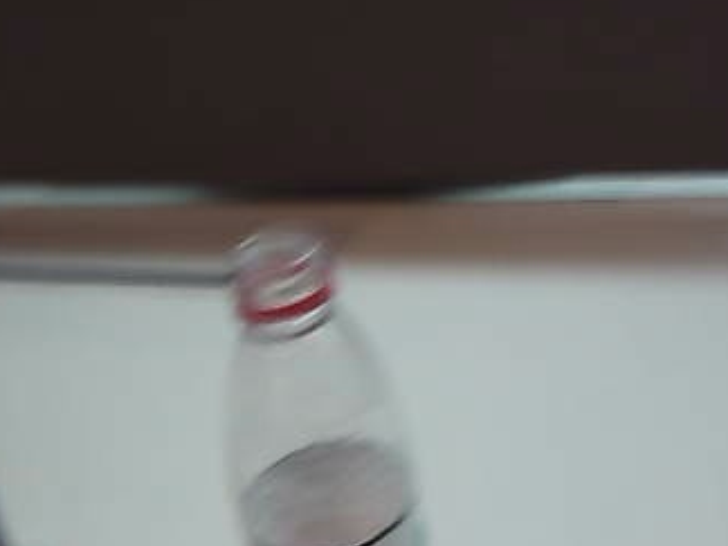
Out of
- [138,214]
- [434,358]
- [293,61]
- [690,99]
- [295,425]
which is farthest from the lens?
[138,214]

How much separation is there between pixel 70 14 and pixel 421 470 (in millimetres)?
516

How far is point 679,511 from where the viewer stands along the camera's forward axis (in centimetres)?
50.2

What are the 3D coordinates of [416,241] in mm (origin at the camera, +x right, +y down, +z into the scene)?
(40, -24, 797)

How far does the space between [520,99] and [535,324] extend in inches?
7.25

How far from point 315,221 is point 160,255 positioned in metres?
0.134

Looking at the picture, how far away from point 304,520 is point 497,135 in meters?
0.506

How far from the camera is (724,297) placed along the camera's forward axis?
0.657 meters

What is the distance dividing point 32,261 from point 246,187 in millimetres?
201

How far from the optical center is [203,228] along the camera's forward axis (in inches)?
35.09

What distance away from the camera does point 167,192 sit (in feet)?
3.180

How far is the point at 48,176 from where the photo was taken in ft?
3.184

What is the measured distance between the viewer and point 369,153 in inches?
32.85

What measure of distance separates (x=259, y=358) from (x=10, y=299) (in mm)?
578

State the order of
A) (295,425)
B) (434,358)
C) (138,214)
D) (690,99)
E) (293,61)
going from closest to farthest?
(295,425) → (434,358) → (690,99) → (293,61) → (138,214)

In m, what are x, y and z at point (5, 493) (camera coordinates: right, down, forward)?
(-0.220, 0.134, 0.607)

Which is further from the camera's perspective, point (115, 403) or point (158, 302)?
point (158, 302)

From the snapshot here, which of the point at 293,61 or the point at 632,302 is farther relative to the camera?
the point at 293,61

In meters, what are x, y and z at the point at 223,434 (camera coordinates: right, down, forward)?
(-0.087, 0.100, 0.620)

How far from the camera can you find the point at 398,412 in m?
0.610

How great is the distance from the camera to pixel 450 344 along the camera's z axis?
0.664 metres

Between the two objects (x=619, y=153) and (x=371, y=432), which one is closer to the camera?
(x=371, y=432)

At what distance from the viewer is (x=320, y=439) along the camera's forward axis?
32.1 centimetres
